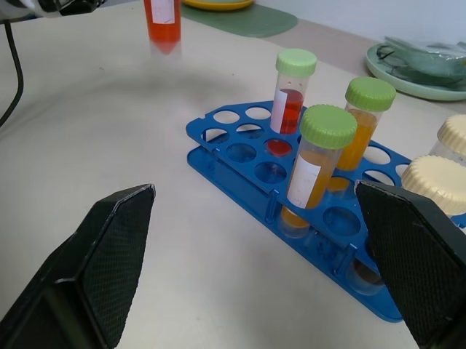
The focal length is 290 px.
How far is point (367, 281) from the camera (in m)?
0.209
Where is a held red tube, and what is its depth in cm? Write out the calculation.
Position in the image: (163, 25)
Endpoints: (148, 27), (181, 26)
Apparent size = sqrt((181 - 148)^2 + (27 - 26)^2) = 33 px
Physical size ≈ 2.8 cm
Depth = focal length * physical size / apparent size = 290 * 2.8 / 33 = 24.6 cm
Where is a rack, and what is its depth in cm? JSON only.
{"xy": [248, 170], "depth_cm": 24.9}
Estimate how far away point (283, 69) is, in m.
0.246
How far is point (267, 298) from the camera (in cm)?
21.9
